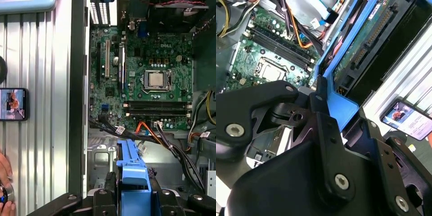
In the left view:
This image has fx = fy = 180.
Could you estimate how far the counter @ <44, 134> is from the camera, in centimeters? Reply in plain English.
I'd estimate 45.0 centimetres.

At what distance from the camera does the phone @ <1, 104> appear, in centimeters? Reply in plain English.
Close to 44.3 centimetres.

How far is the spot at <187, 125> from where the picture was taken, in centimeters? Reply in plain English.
It's roughly 41.3 centimetres from the lens.

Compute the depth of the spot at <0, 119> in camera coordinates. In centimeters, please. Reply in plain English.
Roughly 44.3 centimetres.

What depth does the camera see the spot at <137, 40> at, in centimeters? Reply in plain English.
It's roughly 42.3 centimetres from the lens.

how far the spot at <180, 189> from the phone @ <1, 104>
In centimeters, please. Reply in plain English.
Somewhere around 48.1 centimetres.

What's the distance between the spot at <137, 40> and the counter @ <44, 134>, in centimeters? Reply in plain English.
Around 32.2 centimetres, point to point.

